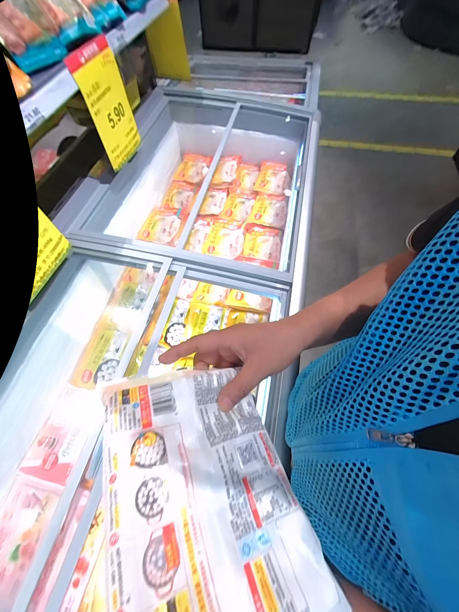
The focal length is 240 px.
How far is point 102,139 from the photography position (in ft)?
2.48

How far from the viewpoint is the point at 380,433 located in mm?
216

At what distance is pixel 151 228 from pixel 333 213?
54.82 inches

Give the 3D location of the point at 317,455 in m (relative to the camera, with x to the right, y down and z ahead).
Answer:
(0.106, 0.180, 0.292)

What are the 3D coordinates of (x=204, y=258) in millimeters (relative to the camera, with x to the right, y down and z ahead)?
(-74, -140, 718)

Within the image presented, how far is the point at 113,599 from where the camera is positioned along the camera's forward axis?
0.15 m

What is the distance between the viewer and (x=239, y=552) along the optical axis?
0.605ft

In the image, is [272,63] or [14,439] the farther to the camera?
[272,63]

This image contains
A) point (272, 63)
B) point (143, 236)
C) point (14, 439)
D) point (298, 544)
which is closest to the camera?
point (298, 544)

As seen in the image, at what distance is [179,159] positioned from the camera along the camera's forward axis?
1.34m

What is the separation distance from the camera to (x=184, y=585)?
165 millimetres

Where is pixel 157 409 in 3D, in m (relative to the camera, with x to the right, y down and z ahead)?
(-0.071, 0.102, 0.237)

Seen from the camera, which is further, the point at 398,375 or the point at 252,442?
the point at 252,442

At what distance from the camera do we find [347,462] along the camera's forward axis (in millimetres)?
247

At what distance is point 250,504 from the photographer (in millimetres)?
210

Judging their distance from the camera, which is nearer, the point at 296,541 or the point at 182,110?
the point at 296,541

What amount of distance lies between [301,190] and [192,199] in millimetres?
570

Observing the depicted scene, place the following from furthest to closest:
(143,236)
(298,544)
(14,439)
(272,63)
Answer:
(272,63) → (143,236) → (14,439) → (298,544)

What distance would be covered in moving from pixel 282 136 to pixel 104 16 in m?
0.80

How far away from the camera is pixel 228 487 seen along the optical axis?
20.9 centimetres

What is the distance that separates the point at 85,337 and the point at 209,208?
0.80 meters

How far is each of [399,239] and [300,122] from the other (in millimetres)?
1255

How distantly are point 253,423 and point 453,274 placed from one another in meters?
0.23
